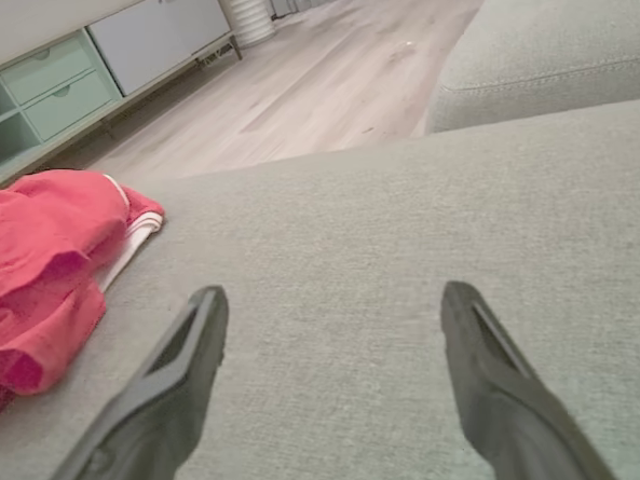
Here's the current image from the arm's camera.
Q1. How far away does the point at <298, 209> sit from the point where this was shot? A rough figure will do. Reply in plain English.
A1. About 33 centimeters from the camera.

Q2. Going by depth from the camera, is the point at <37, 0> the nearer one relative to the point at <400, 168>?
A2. no

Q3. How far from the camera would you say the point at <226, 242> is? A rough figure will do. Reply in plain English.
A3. Approximately 33 centimeters.

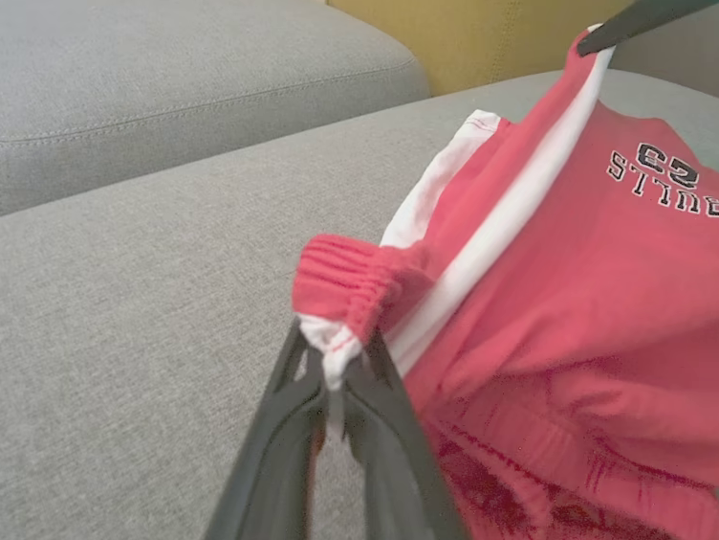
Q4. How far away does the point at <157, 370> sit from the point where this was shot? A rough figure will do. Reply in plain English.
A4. About 16 centimeters from the camera.

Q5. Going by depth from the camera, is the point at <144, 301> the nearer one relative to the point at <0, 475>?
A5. no

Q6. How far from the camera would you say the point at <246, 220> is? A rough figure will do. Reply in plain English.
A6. Approximately 24 centimeters.

